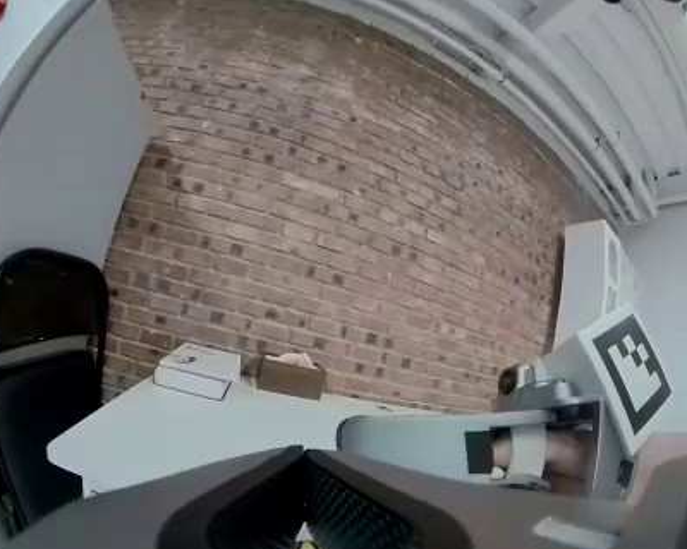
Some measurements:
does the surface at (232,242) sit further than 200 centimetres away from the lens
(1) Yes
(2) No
(2)
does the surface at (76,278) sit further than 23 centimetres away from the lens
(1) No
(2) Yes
(2)
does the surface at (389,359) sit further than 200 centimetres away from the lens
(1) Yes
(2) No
(2)
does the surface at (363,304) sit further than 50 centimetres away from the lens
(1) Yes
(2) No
(1)
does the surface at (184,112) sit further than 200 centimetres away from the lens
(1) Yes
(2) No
(2)
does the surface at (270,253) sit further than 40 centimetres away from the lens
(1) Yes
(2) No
(1)
